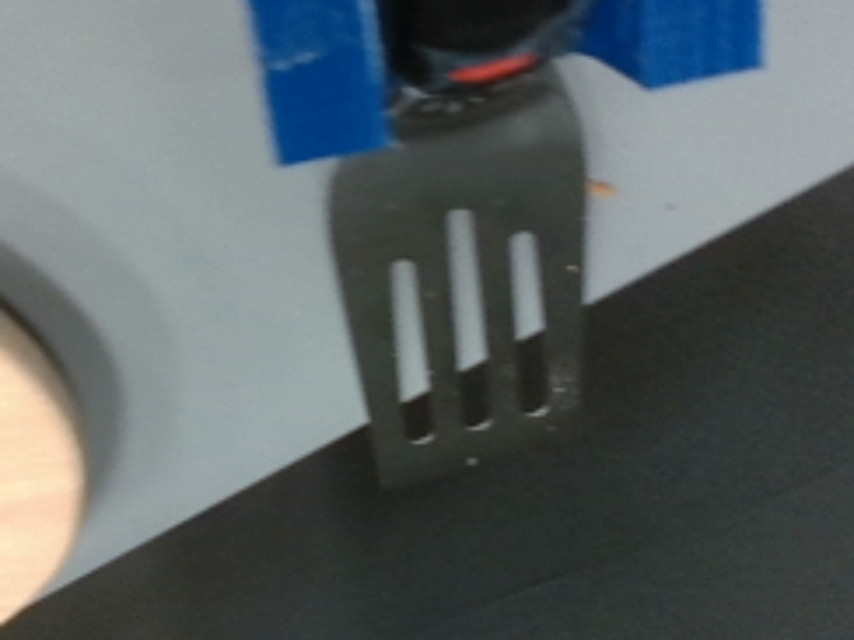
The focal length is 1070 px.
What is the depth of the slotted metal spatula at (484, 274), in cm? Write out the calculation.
Actual size: about 4.1 cm
Opposite edges: (344, 302), (581, 255)
Apparent size = sqrt((581 - 344)^2 + (302 - 255)^2) = 242 px
Depth = focal length * actual size / apparent size = 1070 * 4.1 / 242 = 18.1 cm
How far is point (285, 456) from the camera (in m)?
0.209
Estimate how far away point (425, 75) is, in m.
0.119
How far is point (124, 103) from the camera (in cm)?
15.5
